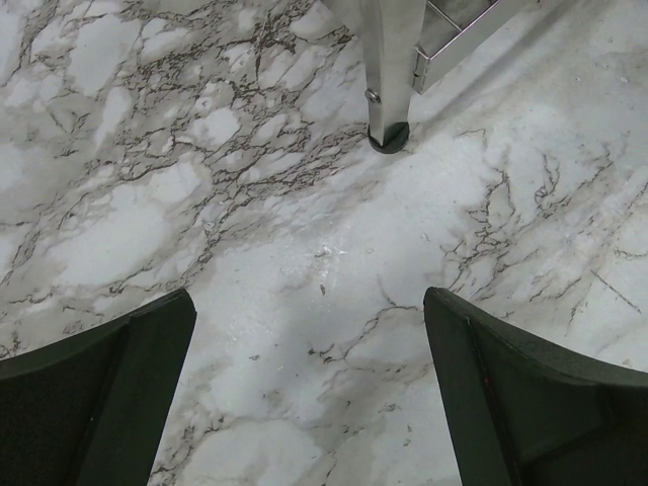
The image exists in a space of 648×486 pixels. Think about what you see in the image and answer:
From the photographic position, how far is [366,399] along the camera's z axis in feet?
0.720

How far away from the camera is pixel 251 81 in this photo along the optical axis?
0.789ft

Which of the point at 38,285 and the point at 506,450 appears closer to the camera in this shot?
the point at 506,450

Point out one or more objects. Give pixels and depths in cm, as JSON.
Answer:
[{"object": "marble table", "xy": [304, 243], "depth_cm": 23.0}, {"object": "rack leg", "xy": [390, 61], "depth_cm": 13.8}]

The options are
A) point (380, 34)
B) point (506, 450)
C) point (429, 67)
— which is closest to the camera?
point (506, 450)

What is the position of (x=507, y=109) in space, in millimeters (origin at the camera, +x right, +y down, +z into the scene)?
(101, -78, 221)

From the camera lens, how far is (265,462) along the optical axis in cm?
22.3

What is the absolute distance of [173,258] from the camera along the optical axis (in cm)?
23.8

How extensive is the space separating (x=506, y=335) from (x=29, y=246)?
281 millimetres

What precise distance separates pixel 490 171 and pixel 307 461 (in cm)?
19.1

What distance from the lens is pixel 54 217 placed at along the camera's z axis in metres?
0.250

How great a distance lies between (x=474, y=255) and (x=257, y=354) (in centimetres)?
13.4

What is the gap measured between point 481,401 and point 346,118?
0.583 ft

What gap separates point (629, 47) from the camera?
216mm

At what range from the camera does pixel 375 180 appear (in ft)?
0.746

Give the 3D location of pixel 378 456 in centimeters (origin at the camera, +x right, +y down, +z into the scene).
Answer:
(2.8, 11.4, 21.6)

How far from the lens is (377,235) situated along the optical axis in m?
0.225
